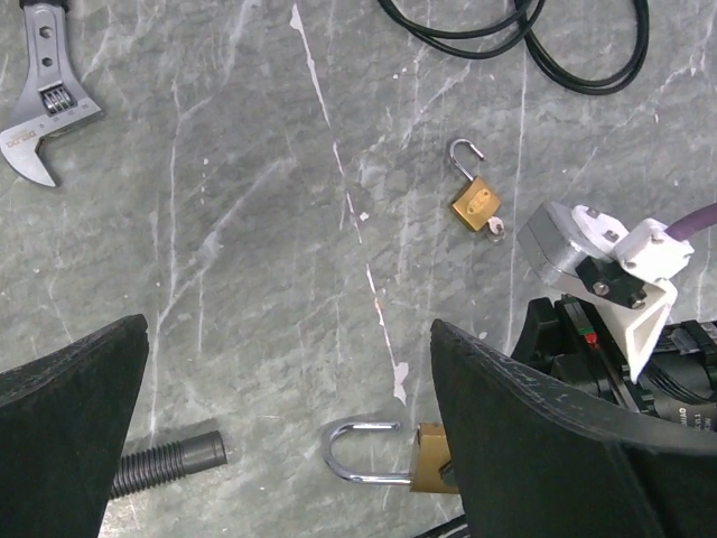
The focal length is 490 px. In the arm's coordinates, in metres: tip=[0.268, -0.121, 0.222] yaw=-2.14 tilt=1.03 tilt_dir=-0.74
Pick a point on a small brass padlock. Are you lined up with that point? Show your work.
Small brass padlock: at (475, 204)
Going straight down, the gripper lands at: (220, 329)
Offset right in the image: about 0.201 m
Offset up in the image: about 0.103 m
Image right, in the arm's axes = (cos(yaw), sin(yaw)) = (cos(-2.14), sin(-2.14)) = (-0.539, -0.842)
Image up, in the arm's axes = (-sin(yaw), cos(yaw)) = (0.842, -0.539)
Move = offset right * image right + offset up * image up = 0.201 * (-0.539, -0.842) + 0.103 * (0.842, -0.539) = (-0.022, -0.225) m
Goal = tip + move = (0.268, -0.121) + (-0.022, -0.225) = (0.246, -0.346) m
Distance to move = sqrt((-0.022)^2 + (-0.225)^2) = 0.226 m
Lined up (within 0.02 m)? 0.226 >= 0.02, so no
